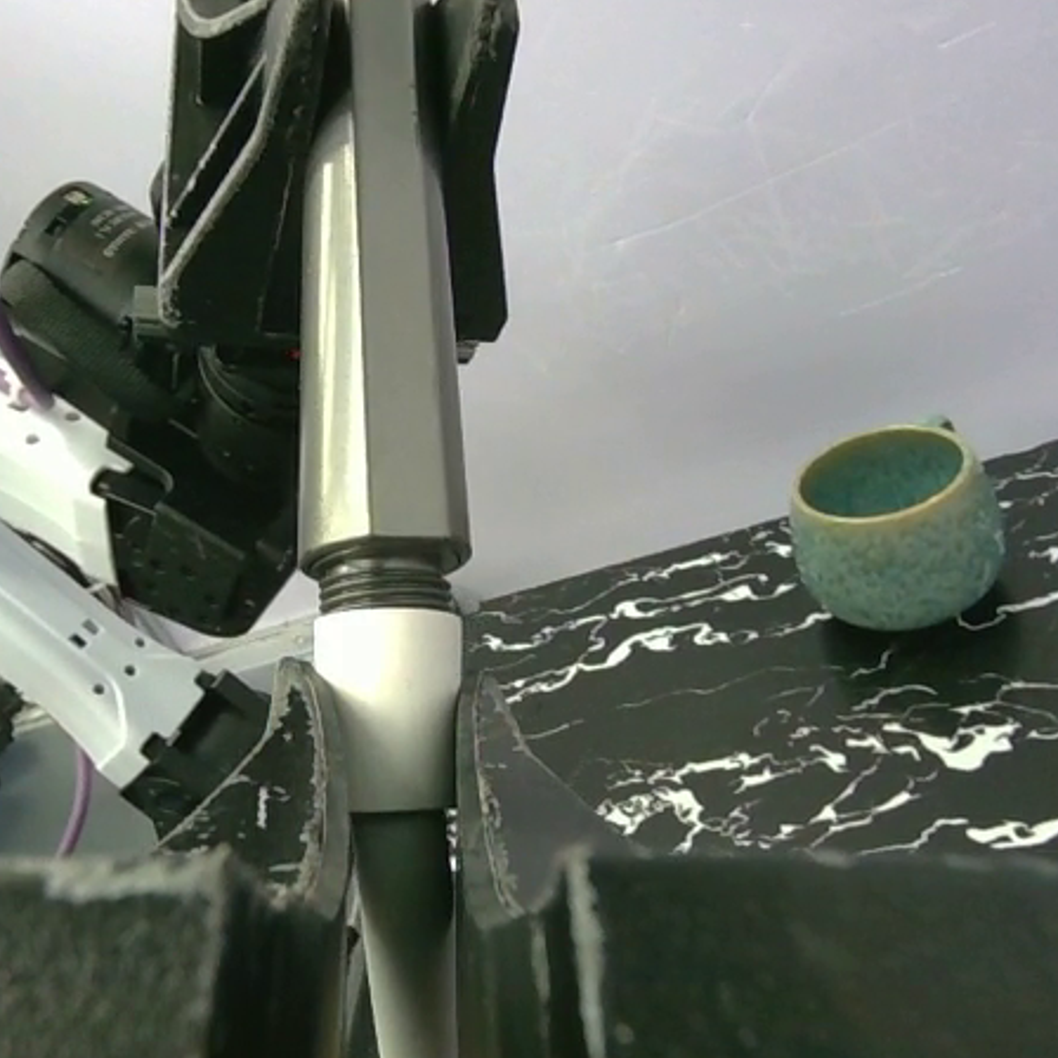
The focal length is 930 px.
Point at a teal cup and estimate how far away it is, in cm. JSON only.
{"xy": [898, 532], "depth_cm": 46.9}
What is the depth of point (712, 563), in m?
0.645
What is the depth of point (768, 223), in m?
0.584
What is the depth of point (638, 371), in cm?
65.4
